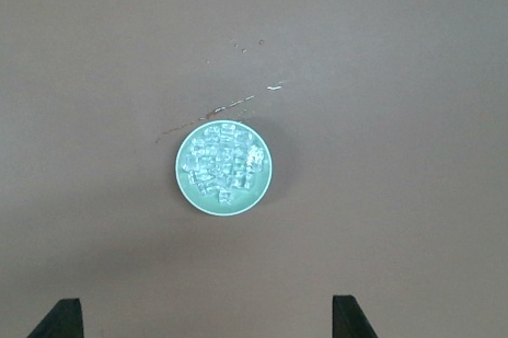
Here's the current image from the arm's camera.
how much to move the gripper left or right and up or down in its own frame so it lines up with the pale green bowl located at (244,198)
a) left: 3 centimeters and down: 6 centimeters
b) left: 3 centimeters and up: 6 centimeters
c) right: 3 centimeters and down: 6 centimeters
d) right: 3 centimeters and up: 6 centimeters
c) right: 3 centimeters and down: 6 centimeters
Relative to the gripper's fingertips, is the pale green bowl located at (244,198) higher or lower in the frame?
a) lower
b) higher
b) higher
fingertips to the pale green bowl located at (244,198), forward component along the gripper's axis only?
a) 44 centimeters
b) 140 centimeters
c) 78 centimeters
a) 44 centimeters
